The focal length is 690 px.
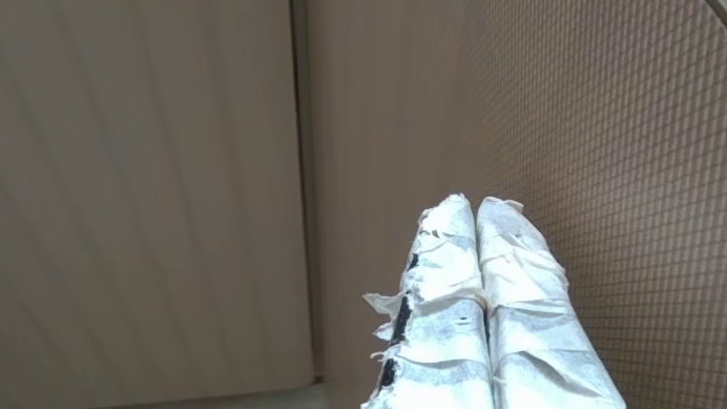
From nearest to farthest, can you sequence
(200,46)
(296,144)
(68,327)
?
(200,46) → (296,144) → (68,327)

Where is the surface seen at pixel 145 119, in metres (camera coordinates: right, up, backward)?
(-0.156, 0.061, -0.512)

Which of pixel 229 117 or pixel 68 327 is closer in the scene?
pixel 229 117

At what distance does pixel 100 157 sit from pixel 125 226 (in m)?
0.091

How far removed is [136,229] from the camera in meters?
0.615

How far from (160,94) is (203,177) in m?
0.092

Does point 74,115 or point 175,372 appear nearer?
point 74,115

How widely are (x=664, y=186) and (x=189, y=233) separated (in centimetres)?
56.3

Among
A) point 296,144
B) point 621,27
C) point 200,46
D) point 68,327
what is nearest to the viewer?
point 621,27

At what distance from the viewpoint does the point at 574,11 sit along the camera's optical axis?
12.5 centimetres

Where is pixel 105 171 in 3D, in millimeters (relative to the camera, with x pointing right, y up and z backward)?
(-200, 24, -552)

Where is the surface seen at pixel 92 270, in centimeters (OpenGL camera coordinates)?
(-25.4, -6.3, -65.8)

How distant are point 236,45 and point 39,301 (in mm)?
380

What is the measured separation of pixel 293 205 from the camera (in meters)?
0.614

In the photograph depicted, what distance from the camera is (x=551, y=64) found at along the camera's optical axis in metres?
0.139

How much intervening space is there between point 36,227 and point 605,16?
0.579m

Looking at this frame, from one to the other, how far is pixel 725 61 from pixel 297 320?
717 mm

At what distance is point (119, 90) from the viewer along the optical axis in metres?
0.489

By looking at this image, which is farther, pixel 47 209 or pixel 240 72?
pixel 47 209

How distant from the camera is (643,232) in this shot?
115 mm

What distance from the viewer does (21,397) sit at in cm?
86.4

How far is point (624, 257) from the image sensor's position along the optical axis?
0.122 metres

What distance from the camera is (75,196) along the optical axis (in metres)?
0.570
